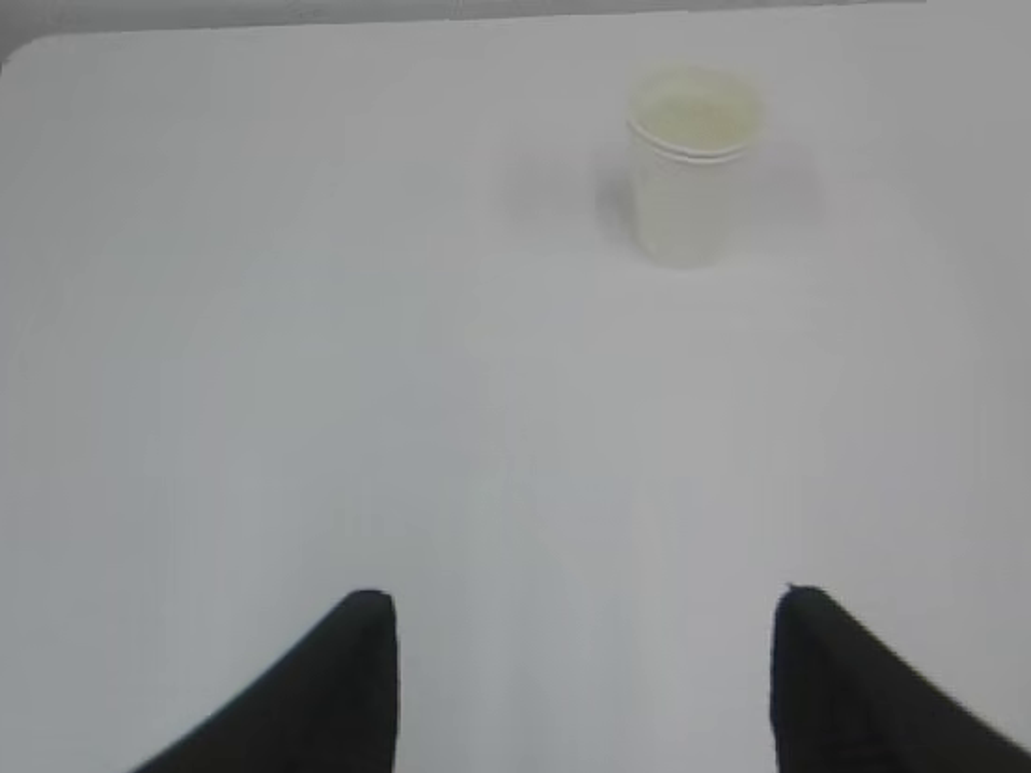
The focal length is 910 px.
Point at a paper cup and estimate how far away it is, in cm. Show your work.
Location: (694, 120)
Opposite edges: (695, 69), (695, 265)
Size in the image = 265 - 69 = 196 px
Actual size ≈ 10.1 cm
Distance = focal length · actual size / size in the image = 910 · 10.1 / 196 = 46.9 cm
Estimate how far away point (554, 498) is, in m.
0.411
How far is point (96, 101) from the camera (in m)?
0.608
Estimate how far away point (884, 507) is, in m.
0.408
